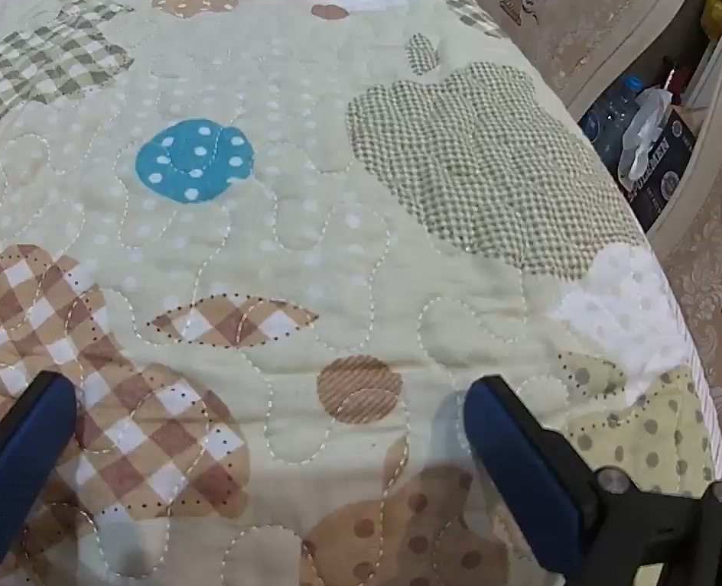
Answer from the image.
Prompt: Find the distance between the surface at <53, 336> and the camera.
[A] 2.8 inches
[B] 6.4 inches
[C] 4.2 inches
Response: C

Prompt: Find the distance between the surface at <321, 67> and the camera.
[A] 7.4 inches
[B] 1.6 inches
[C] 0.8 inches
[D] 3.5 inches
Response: A

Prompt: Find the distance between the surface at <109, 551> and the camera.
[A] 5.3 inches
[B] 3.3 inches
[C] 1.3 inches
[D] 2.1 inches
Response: B

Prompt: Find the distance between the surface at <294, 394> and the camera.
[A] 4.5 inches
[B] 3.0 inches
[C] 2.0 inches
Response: A

